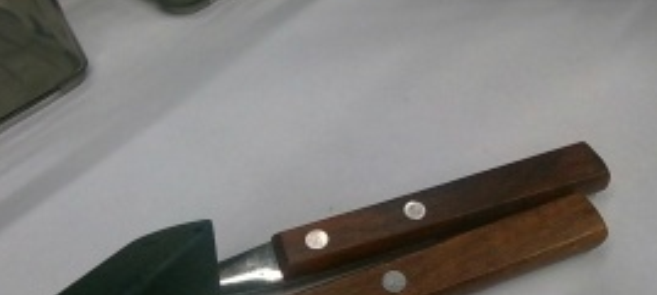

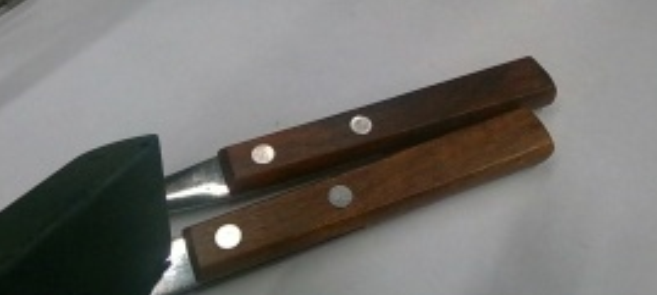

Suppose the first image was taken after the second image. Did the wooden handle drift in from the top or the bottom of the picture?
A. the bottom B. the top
B
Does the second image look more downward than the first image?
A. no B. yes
B
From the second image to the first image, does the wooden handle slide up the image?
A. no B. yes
A
